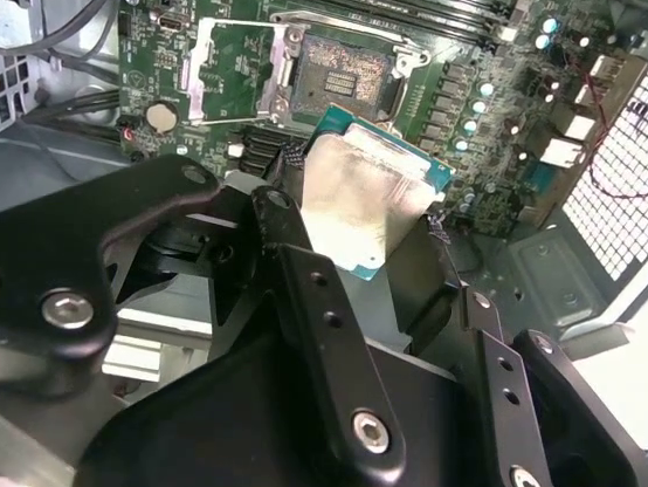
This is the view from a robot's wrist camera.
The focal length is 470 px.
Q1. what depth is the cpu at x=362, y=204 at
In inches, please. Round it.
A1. Roughly 6 in.

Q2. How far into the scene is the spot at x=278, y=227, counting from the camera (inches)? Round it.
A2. About 4 in.

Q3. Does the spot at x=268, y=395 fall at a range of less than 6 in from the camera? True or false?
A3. true

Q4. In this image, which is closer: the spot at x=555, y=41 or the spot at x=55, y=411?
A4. That's the spot at x=55, y=411.

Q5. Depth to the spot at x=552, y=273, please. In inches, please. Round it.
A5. 11 in.

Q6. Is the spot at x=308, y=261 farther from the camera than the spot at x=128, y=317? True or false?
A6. false

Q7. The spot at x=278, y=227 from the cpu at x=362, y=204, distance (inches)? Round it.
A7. Roughly 2 in.

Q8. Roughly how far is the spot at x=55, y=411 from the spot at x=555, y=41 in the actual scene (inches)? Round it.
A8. Estimated: 13 in.

